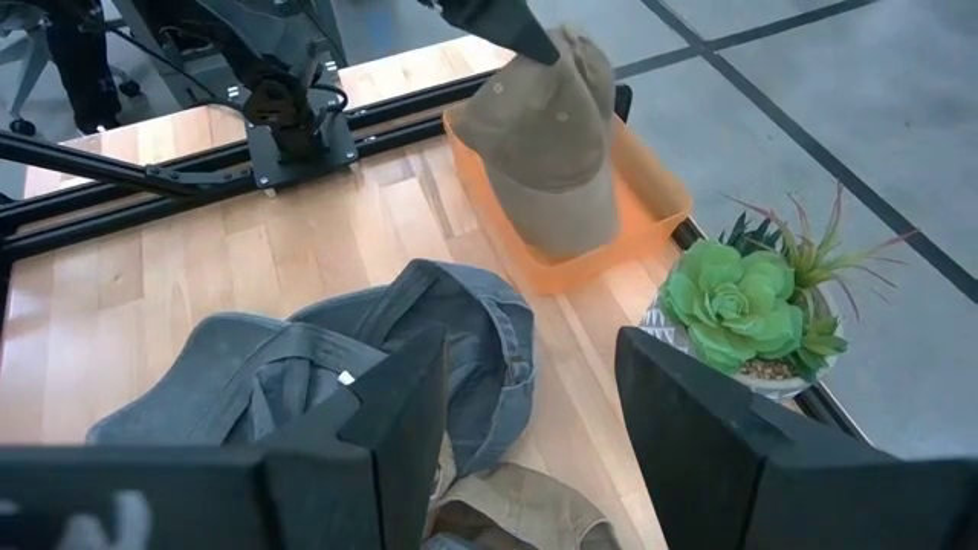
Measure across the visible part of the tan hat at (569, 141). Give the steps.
Physical span ≈ 14.5 cm
Edge pixels: (494, 190), (611, 115)
Apparent span = √((611 - 494)² + (190 - 115)²) = 139 px
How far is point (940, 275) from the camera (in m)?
1.482
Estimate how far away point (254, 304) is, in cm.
54.1
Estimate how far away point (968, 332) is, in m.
1.384
